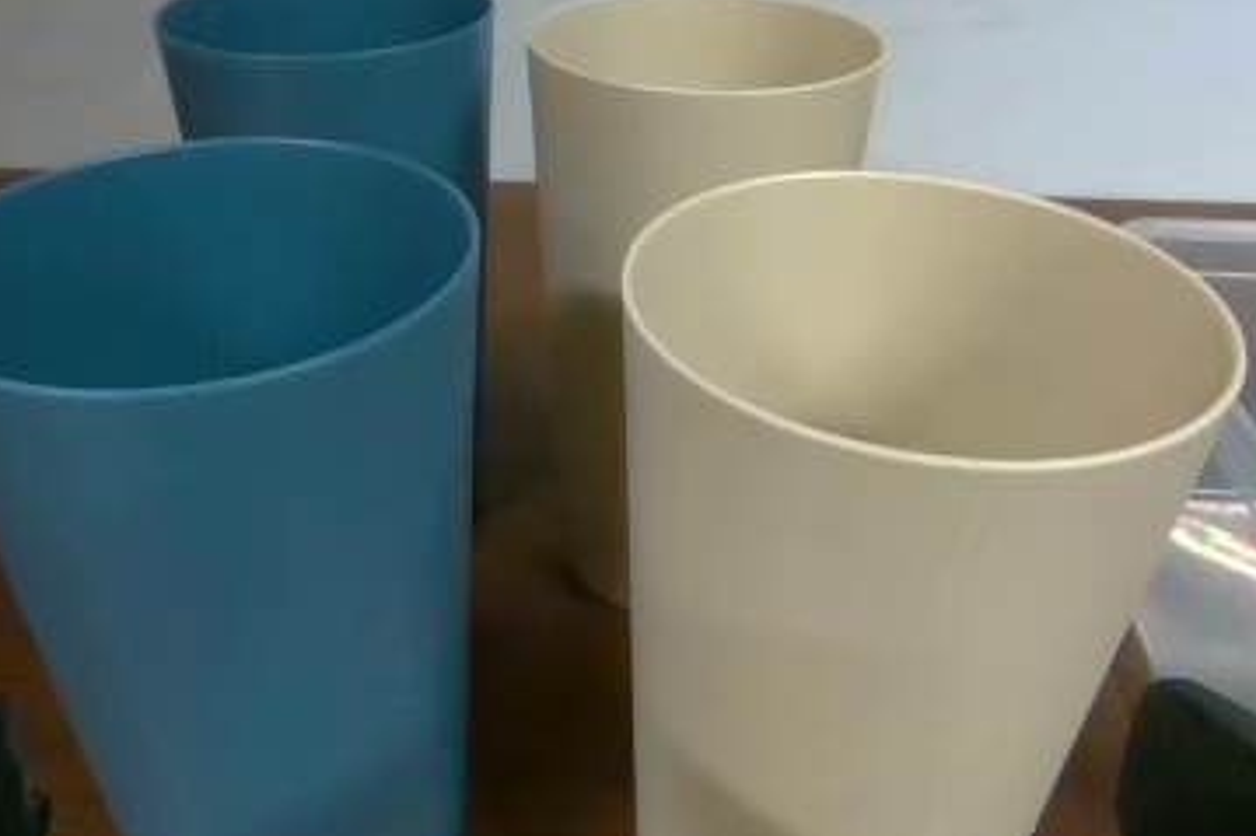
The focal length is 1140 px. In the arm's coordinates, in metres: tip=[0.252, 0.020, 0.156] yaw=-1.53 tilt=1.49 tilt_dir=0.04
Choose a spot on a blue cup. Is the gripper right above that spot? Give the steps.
Blue cup: at (215, 536)
Going straight down, the gripper lands: below the image
Gap right in the image: about -0.052 m
Gap up in the image: about 0.059 m
Image right, in the arm's axes = (cos(yaw), sin(yaw)) = (cos(-1.53), sin(-1.53)) = (0.041, -0.999)
Image up, in the arm's axes = (-sin(yaw), cos(yaw)) = (0.999, 0.041)
Move = gap right * image right + gap up * image up = -0.052 * (0.041, -0.999) + 0.059 * (0.999, 0.041) = (0.057, 0.054) m
New position = tip + move = (0.252, 0.020) + (0.057, 0.054) = (0.309, 0.074) m
Distance to move = sqrt(0.057^2 + 0.054^2) = 0.079 m
Lined up (within 0.02 m)? 0.079 >= 0.02, so no
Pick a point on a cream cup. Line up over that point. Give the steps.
Cream cup: at (911, 571)
Going straight down, the gripper lands: below the image
Gap right in the image: about 0.041 m
Gap up in the image: about 0.041 m
Image right, in the arm's axes = (cos(yaw), sin(yaw)) = (cos(-1.53), sin(-1.53)) = (0.041, -0.999)
Image up, in the arm's axes = (-sin(yaw), cos(yaw)) = (0.999, 0.041)
Move = gap right * image right + gap up * image up = 0.041 * (0.041, -0.999) + 0.041 * (0.999, 0.041) = (0.043, -0.039) m
New position = tip + move = (0.252, 0.020) + (0.043, -0.039) = (0.295, -0.019) m
Distance to move = sqrt(0.043^2 + (-0.039)^2) = 0.058 m
Lined up before the move (within 0.02 m)? 0.058 >= 0.02, so no
